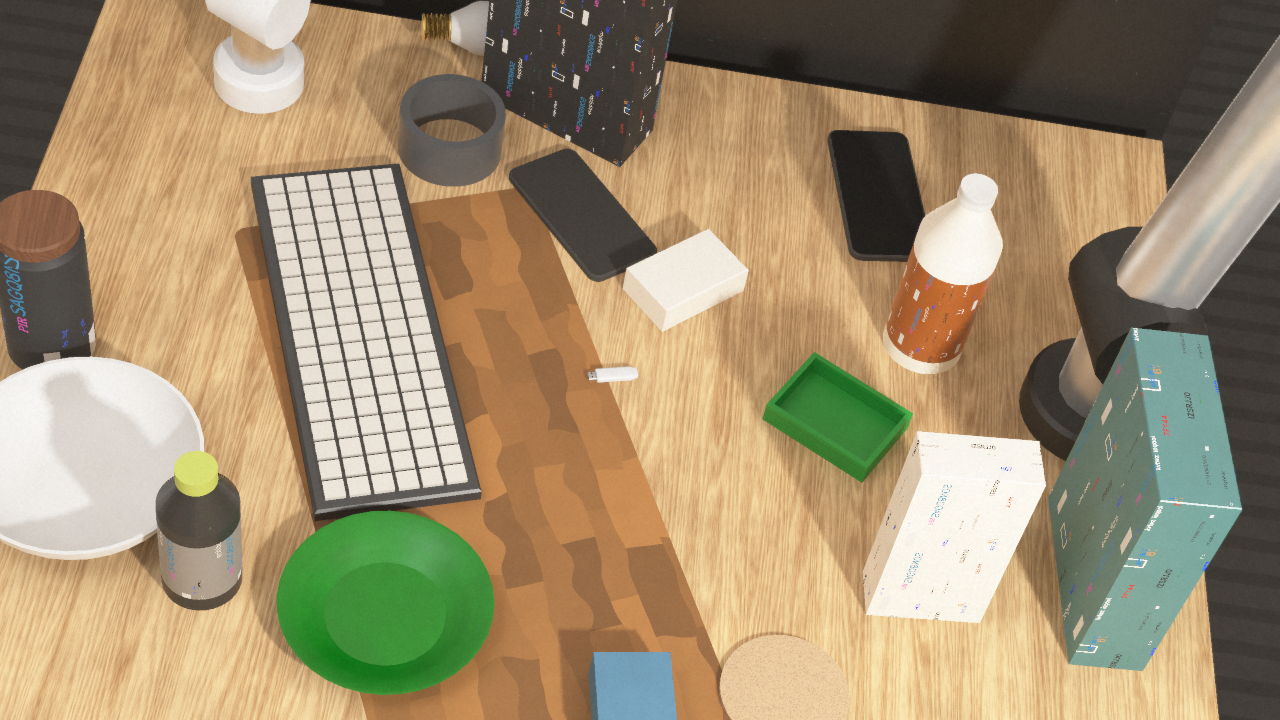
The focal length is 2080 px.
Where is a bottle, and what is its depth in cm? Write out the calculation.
Position in the image: (945, 280)
Opposite edges: (909, 258), (986, 287)
Size in the image = sqrt((986 - 909)^2 + (287 - 258)^2) = 82 px
Real size: about 6.6 cm
Distance = focal length * real size / size in the image = 2080 * 6.6 / 82 = 167.4 cm
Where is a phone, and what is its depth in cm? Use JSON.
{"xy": [582, 214], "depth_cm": 182.7}
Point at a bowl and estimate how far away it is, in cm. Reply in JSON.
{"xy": [87, 455], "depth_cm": 160.4}
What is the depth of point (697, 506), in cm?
165.4
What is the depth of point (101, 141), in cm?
181.8
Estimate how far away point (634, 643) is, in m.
1.57
